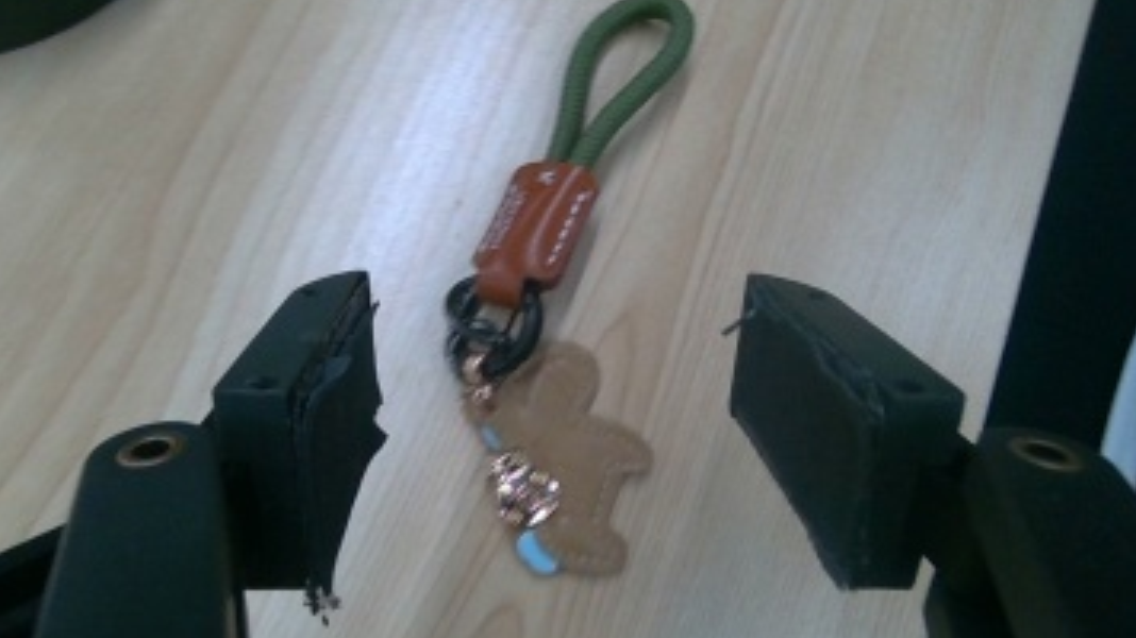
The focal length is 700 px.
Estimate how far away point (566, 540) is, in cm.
17.2
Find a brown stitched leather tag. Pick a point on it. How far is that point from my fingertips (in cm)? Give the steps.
Where the fingertips would meet: at (544, 305), depth ≈ 10.8 cm
Brown stitched leather tag: at (524, 247), depth ≈ 17.3 cm
Ahead = object depth - fingertip depth = 17.3 - 10.8 = 6.5 cm
Right of the fingertips ≈ -0.2 cm
Down from the fingertips ≈ -1.7 cm
Straight-line distance = √(ahead² + right² + down²) = √(6.5² + (-0.2)² + (-1.7)²) = 6.7 cm
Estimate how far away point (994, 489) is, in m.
0.068
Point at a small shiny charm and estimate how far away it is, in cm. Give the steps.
Pixel: (524, 486)
Edge pixels: (491, 462), (547, 518)
Apparent size = √((547 - 491)² + (518 - 462)²) = 79 px
Real size ≈ 2.0 cm
Distance from the camera = focal length × real size / apparent size = 700 × 2.0 / 79 = 17.7 cm
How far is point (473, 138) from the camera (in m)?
0.197
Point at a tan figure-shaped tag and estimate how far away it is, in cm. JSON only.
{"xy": [582, 448], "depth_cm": 17.5}
